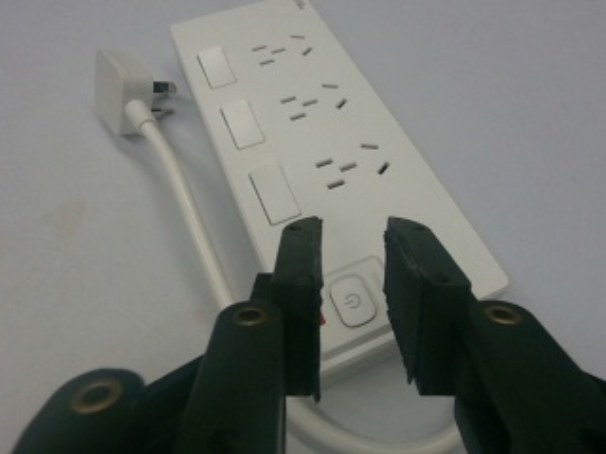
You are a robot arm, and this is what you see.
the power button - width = 1.3 centimetres
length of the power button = 1.8 centimetres
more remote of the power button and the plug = the plug
